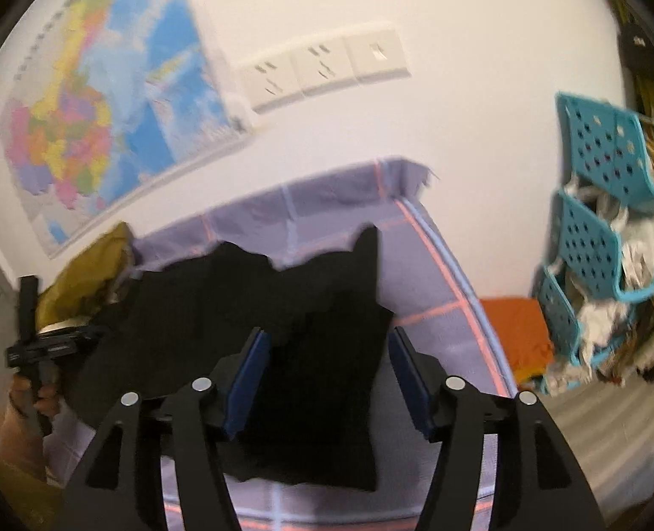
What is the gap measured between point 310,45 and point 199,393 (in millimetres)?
403

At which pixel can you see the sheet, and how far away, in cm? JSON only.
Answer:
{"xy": [432, 291], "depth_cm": 20.9}

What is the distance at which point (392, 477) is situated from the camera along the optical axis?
11.2cm

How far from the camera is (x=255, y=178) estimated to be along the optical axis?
409 mm

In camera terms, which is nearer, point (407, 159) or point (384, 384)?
point (384, 384)

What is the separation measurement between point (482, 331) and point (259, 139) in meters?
0.386

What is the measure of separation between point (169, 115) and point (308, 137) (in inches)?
9.51

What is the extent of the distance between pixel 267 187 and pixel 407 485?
429 millimetres

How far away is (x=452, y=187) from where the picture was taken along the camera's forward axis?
1.363 ft

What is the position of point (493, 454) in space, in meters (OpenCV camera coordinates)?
(0.099, 0.111, 0.101)

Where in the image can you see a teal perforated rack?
(598, 248)

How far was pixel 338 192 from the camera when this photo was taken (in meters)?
0.409

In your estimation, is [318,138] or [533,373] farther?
[533,373]

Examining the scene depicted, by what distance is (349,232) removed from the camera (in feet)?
1.044

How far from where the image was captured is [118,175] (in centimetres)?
38.4

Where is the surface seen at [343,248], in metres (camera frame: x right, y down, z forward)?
(0.019, -0.020, 0.297)

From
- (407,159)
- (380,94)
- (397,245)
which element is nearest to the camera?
(397,245)

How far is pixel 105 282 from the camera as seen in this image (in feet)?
1.103

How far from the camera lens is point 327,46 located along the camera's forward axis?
0.897 ft
